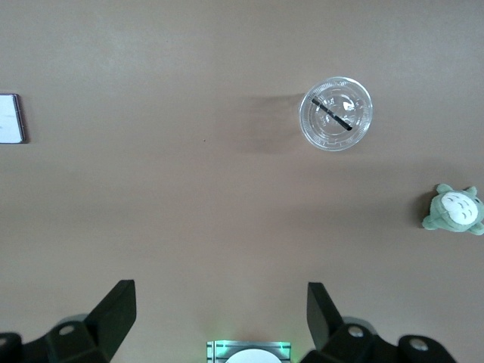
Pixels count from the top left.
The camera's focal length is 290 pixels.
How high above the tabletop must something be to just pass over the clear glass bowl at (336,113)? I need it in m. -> 0.172 m
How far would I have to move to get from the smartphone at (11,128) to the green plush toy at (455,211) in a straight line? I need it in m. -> 0.806 m
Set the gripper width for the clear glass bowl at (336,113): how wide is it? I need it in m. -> 0.097 m
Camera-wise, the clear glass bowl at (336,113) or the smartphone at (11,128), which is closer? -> the clear glass bowl
